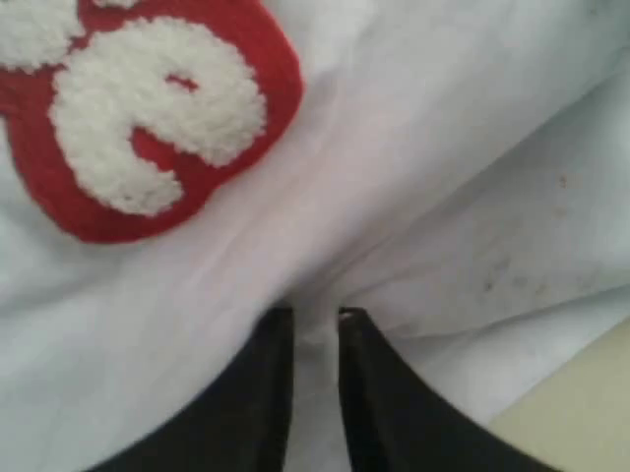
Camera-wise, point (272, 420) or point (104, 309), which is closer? Point (272, 420) is the nearer one.
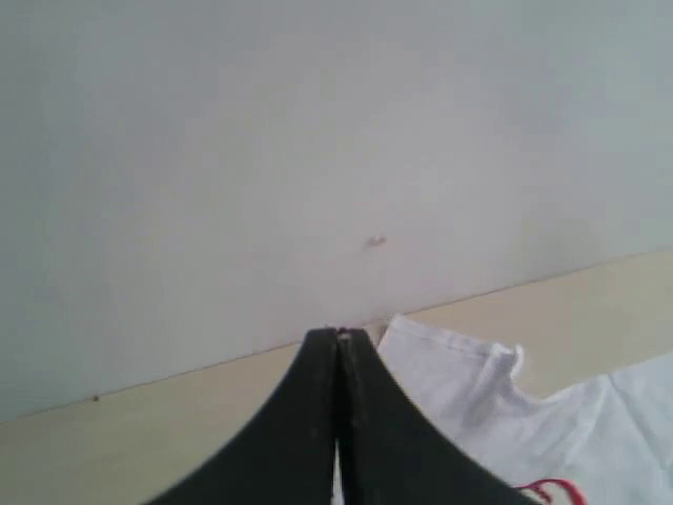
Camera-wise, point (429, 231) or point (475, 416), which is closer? Point (475, 416) is the nearer one.
